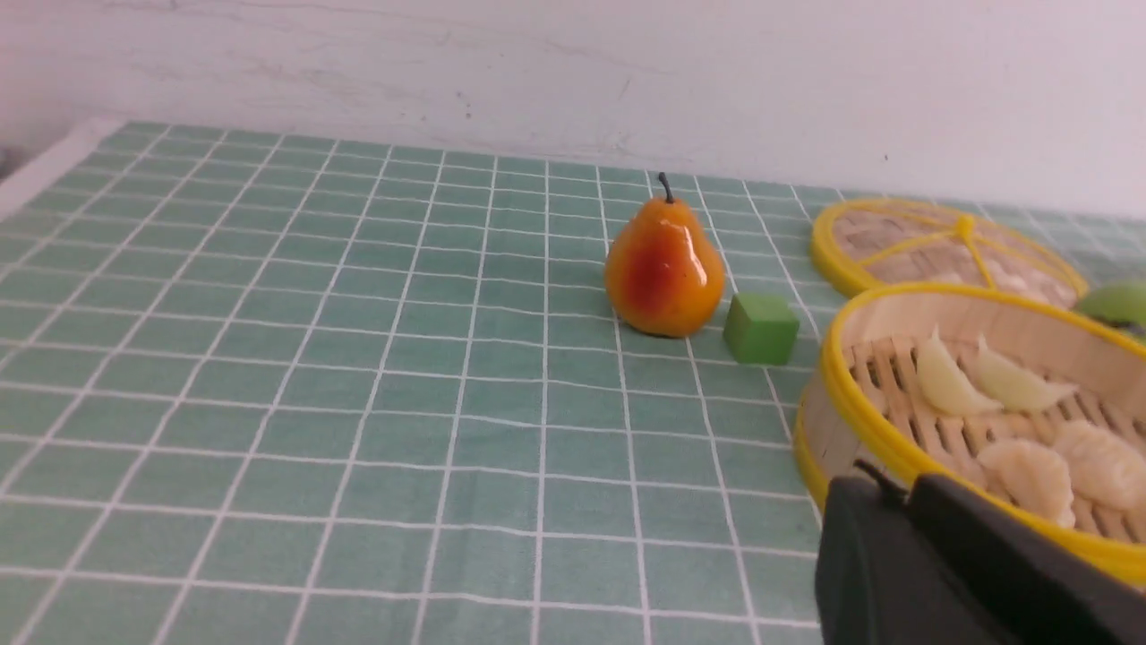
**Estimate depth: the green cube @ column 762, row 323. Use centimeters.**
Approximately 51.0 centimeters.

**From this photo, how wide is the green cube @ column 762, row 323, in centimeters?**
roughly 4.6 centimeters

